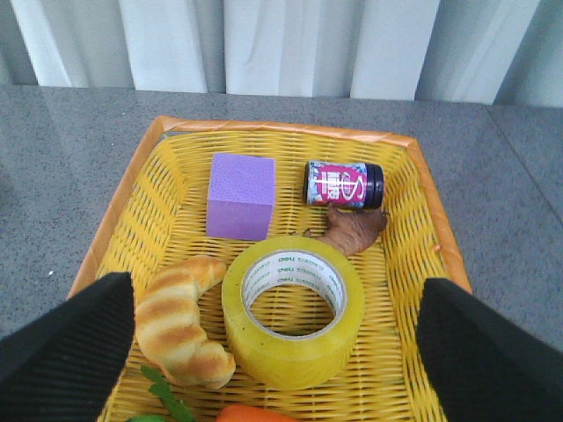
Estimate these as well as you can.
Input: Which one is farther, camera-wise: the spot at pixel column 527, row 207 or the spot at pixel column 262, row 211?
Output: the spot at pixel column 527, row 207
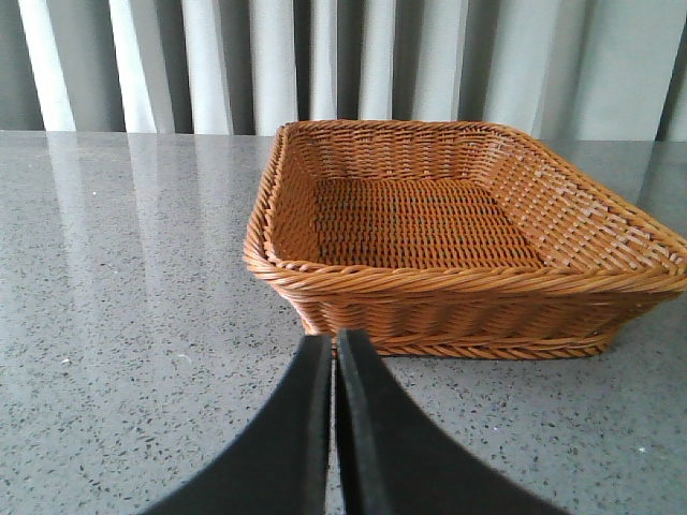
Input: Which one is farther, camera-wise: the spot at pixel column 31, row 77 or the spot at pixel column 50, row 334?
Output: the spot at pixel column 31, row 77
